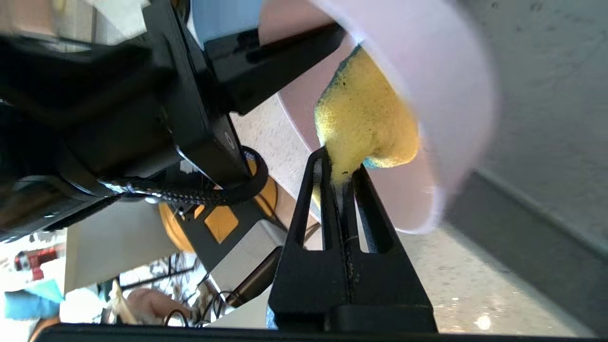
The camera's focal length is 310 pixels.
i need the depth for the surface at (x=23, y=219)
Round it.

~16 centimetres

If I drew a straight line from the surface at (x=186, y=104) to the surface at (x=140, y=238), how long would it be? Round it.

~169 centimetres

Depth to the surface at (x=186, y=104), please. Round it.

~13 centimetres

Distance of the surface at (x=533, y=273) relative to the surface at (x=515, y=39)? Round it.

~31 centimetres

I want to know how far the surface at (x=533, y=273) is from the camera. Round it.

~28 centimetres

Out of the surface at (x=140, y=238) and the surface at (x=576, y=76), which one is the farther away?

the surface at (x=140, y=238)

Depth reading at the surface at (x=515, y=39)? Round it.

~41 centimetres

